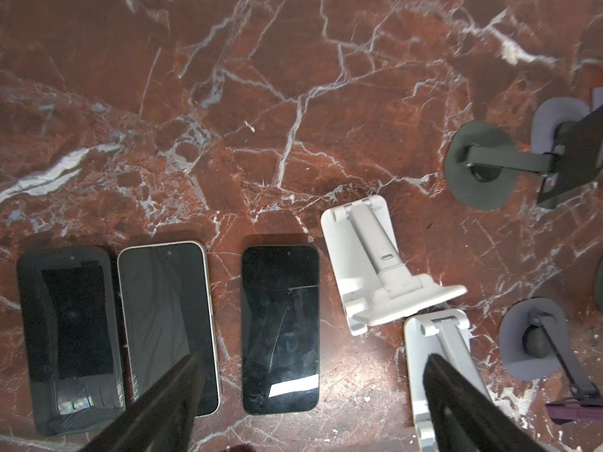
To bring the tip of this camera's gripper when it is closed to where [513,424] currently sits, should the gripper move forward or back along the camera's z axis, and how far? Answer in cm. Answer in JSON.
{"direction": "back", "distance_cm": 3.6}

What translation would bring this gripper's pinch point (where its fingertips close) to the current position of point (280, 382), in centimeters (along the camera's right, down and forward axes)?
(-2.4, 8.6, 14.2)

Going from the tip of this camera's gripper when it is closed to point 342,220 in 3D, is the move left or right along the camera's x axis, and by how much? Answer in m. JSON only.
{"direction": "right", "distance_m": 0.031}

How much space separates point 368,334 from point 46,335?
27.7cm

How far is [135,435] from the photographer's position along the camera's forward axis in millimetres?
64

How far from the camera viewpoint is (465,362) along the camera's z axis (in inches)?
8.22

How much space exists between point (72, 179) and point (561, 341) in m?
0.470

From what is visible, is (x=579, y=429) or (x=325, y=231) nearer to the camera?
(x=325, y=231)

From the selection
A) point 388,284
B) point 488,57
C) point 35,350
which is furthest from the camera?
point 488,57

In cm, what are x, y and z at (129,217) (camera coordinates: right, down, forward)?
(-15.0, -0.7, 22.8)

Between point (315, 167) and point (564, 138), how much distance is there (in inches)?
8.35

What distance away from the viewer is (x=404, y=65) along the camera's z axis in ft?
0.800

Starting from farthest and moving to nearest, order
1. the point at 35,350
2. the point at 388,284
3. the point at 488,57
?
the point at 488,57 → the point at 35,350 → the point at 388,284

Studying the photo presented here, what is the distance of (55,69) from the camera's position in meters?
0.221

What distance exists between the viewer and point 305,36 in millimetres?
236

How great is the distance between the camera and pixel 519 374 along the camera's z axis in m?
0.261

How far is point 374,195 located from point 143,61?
0.771ft

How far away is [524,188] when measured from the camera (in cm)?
25.7

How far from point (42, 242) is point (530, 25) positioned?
0.506 m

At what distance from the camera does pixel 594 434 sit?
0.887 feet

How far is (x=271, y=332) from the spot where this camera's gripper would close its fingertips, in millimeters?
148

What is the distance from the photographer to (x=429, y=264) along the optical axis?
0.251m

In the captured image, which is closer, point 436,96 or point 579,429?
point 436,96

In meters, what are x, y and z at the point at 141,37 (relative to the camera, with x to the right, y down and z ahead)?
(-0.138, -0.154, 0.226)

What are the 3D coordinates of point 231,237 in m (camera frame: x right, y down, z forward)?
(-0.064, 0.010, 0.236)

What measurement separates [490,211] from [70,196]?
1.295 feet

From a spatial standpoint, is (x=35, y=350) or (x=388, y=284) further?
(x=35, y=350)
